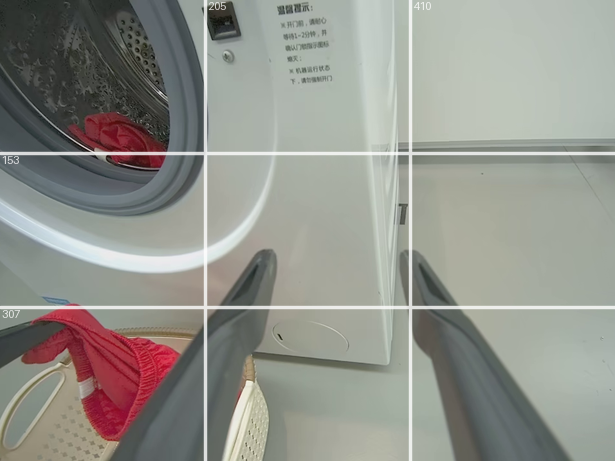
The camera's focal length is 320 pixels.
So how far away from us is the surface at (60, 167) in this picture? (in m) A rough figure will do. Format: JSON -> {"value_m": 0.40}
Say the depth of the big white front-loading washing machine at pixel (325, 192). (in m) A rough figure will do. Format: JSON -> {"value_m": 0.28}
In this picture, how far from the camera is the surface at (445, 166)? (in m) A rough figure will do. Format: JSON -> {"value_m": 0.90}
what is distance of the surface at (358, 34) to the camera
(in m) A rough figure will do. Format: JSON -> {"value_m": 0.20}
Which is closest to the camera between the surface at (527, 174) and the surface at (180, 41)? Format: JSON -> {"value": "surface at (180, 41)"}
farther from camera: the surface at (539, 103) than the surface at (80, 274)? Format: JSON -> {"value": true}
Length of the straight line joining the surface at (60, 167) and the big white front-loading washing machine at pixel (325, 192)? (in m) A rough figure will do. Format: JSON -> {"value_m": 0.34}
